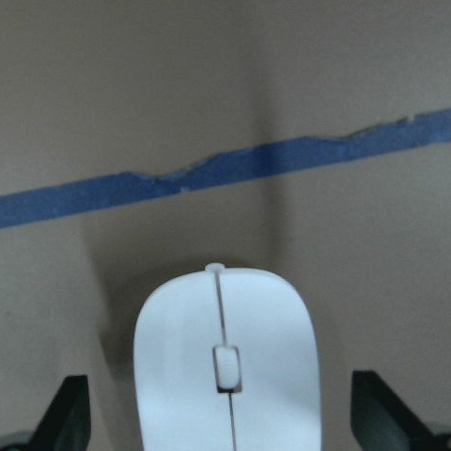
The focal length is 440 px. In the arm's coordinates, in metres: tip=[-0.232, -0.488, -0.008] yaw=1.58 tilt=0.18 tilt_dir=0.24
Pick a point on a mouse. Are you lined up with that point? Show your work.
Mouse: pixel (225, 362)
Where the gripper would land: (217, 382)
Offset right in the image ≈ 0.000 m
Offset up in the image ≈ 0.025 m
Image right, in the arm's axes = (cos(yaw), sin(yaw)) = (cos(1.58), sin(1.58)) = (-0.009, 1.000)
Image up, in the arm's axes = (-sin(yaw), cos(yaw)) = (-1.000, -0.009)
Move = offset right * image right + offset up * image up = 0.000 * (-0.009, 1.000) + 0.025 * (-1.000, -0.009) = (-0.025, 0.000) m
New position = tip + move = (-0.232, -0.488) + (-0.025, 0.000) = (-0.257, -0.488) m
Distance to move = sqrt((-0.025)^2 + 0.000^2) = 0.025 m
Lined up (within 0.02 m)? 0.025 >= 0.02, so no
